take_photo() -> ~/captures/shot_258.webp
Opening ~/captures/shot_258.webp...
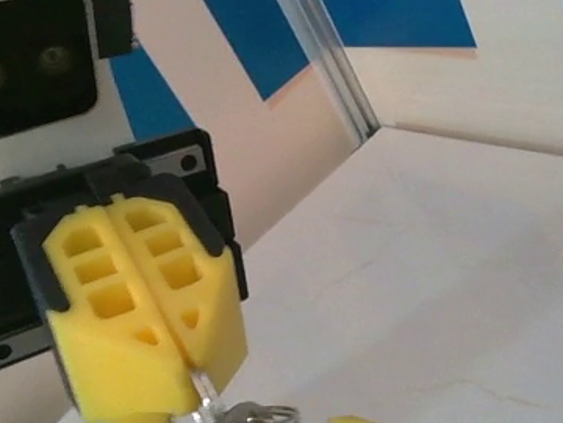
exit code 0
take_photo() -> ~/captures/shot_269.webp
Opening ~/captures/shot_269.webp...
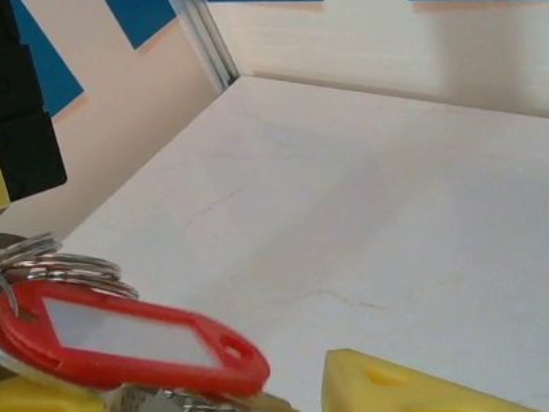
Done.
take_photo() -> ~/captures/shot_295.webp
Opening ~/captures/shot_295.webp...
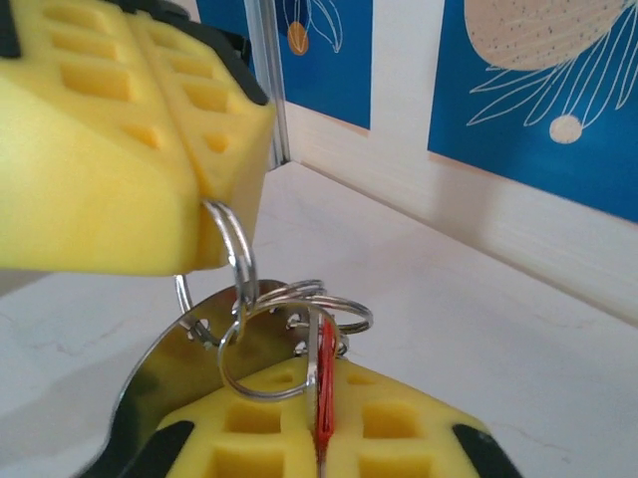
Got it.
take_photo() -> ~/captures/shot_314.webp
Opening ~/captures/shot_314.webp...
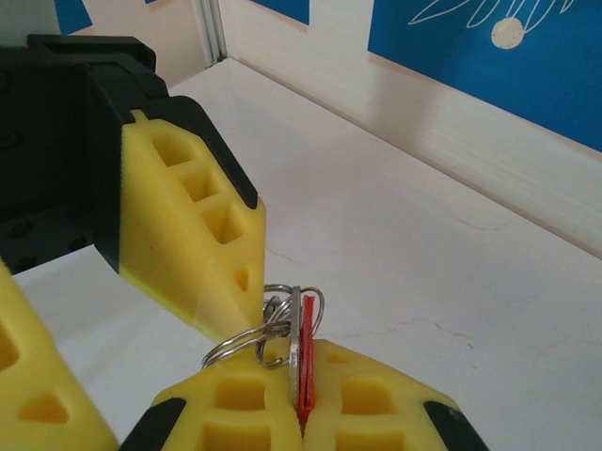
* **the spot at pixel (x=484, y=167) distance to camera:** 55.2 centimeters
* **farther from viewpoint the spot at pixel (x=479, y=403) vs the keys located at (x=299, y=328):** the spot at pixel (x=479, y=403)
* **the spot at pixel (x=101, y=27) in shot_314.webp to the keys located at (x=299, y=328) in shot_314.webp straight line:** 77.2 centimeters
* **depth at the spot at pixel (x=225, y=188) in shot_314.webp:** 10.1 centimeters
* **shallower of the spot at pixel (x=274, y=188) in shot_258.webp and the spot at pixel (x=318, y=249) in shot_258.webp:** the spot at pixel (x=318, y=249) in shot_258.webp
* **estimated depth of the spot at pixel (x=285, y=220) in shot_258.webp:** 89.5 centimeters
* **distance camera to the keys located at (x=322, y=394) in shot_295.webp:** 7.1 centimeters
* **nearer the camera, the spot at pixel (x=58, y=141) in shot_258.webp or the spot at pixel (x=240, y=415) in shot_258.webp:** the spot at pixel (x=240, y=415) in shot_258.webp
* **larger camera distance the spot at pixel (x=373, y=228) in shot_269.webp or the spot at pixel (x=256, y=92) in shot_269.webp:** the spot at pixel (x=256, y=92) in shot_269.webp
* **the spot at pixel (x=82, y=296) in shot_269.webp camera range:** 8.2 centimeters
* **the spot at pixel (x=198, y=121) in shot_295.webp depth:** 6.8 centimeters
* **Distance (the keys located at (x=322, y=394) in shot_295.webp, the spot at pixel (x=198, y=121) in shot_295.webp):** 5.3 centimeters
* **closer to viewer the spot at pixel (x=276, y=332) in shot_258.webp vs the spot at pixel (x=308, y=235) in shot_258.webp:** the spot at pixel (x=276, y=332) in shot_258.webp
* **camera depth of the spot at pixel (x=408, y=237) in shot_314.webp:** 52.0 centimeters
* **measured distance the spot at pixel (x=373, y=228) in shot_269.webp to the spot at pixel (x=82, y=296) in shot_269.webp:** 49.9 centimeters
